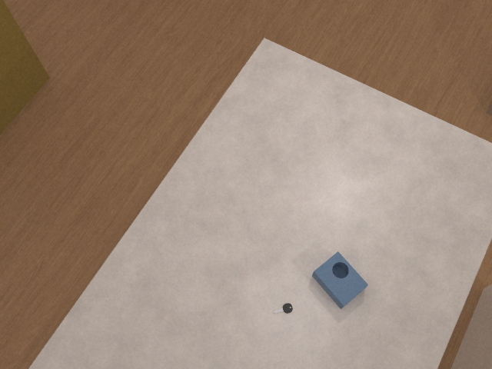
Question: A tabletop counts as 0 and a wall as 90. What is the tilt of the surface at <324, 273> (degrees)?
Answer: 0

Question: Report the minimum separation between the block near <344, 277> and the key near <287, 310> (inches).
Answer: 3.0

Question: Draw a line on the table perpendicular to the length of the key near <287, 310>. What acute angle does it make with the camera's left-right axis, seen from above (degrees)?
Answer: 76

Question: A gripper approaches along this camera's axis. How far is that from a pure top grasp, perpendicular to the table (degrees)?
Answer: 24

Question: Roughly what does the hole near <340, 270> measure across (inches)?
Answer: 1.4

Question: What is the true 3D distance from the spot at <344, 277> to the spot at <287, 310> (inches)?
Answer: 5.7

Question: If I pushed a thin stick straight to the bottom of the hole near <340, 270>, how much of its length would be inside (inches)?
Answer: 1.4

